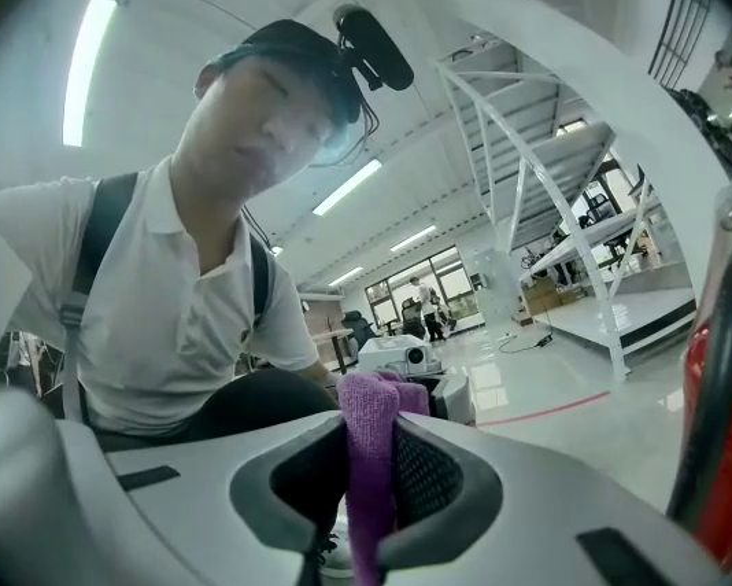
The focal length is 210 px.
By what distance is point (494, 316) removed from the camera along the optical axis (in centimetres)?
450.1

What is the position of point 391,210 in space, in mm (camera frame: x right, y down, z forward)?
(490, -1630, 3954)

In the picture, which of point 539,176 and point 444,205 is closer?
point 539,176

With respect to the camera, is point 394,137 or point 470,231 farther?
point 470,231

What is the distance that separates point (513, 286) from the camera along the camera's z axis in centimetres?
425.6

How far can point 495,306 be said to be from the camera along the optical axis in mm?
4500

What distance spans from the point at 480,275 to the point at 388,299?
2.426 m

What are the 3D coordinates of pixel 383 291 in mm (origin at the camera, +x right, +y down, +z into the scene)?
(448, -37, 5437)

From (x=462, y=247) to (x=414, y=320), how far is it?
9.238 feet

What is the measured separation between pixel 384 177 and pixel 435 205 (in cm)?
158.8

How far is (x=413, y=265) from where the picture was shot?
5355 millimetres

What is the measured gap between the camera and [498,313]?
4.443 meters

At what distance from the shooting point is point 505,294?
14.334ft

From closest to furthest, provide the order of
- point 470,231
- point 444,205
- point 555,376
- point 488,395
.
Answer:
1. point 555,376
2. point 488,395
3. point 444,205
4. point 470,231

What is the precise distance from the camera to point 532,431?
1.621 ft

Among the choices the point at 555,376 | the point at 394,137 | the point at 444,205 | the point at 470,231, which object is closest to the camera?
the point at 555,376

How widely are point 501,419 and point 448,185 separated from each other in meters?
4.057

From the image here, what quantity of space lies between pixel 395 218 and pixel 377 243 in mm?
856

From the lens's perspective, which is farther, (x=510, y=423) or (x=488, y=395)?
(x=488, y=395)

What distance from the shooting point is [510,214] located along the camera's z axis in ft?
7.007

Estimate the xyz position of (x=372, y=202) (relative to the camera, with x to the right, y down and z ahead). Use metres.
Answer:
(0.101, -1.610, 3.547)

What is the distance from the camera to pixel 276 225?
336.3 centimetres

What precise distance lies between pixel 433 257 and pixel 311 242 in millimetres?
3089
